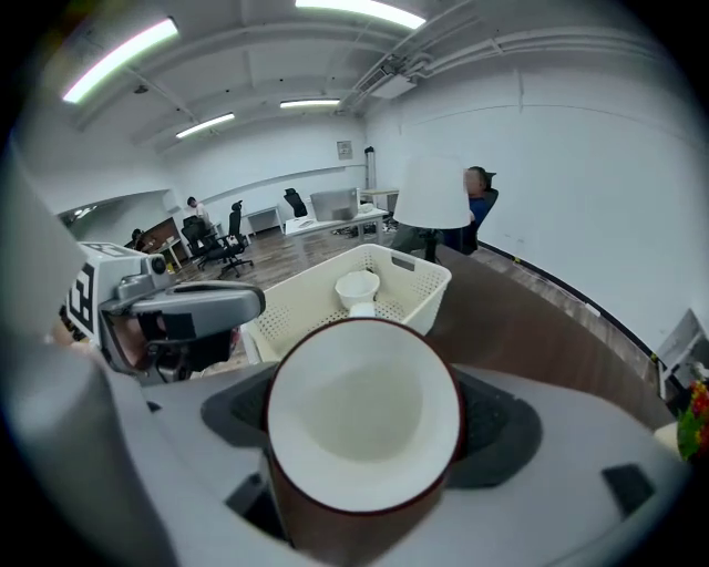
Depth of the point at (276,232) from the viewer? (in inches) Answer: Roughly 169.4 in.
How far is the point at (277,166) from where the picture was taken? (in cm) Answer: Roughly 368.0 cm.
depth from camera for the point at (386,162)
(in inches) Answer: Roughly 149.1 in.
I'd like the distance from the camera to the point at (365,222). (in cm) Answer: Roughly 139.9 cm.
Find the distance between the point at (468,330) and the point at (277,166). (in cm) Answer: Roughly 529.2 cm.
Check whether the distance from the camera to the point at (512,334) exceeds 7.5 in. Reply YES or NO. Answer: YES.
